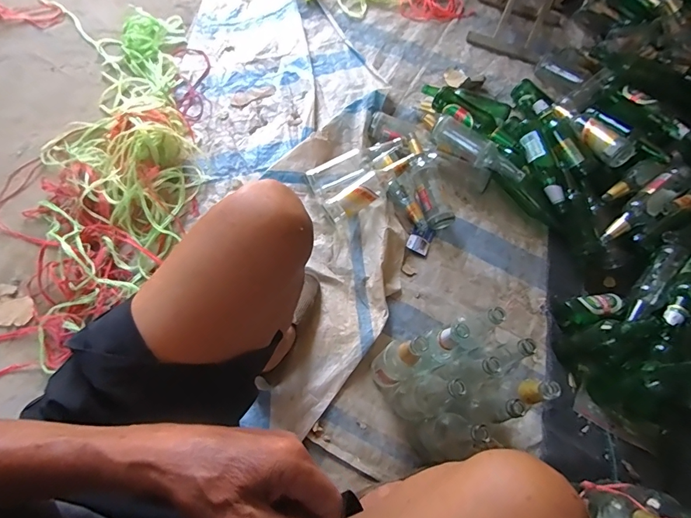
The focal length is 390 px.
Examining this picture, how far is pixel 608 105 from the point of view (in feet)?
4.016

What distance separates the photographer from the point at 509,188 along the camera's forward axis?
1.148 metres

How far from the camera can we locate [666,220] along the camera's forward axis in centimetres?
102.3

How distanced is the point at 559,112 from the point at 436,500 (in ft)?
4.043

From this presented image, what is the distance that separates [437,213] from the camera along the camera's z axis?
101.5 centimetres

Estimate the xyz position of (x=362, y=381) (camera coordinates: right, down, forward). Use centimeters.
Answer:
(3.7, 26.6, 85.2)

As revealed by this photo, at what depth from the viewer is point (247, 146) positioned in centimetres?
110.8

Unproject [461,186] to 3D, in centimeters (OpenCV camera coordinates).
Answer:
(33.3, -20.8, 113.2)

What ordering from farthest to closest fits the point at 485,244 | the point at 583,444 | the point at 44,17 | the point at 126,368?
the point at 44,17 → the point at 485,244 → the point at 583,444 → the point at 126,368

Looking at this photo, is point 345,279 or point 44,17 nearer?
point 345,279

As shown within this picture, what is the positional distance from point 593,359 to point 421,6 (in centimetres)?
135.5

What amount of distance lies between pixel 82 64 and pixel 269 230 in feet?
4.204

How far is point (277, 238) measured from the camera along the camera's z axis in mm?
388

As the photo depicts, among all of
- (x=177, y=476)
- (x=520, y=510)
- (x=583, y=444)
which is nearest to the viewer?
(x=177, y=476)

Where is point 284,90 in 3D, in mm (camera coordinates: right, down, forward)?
(-191, -527, 1219)

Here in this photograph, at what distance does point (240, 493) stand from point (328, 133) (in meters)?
0.987

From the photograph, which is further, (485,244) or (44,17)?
(44,17)

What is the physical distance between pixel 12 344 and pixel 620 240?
1.499 m

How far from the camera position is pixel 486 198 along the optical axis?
1.126m

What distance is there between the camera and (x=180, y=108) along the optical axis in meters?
1.138

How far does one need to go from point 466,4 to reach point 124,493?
185.0cm

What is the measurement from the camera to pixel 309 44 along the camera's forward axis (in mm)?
1320

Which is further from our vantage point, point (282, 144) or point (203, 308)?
point (282, 144)
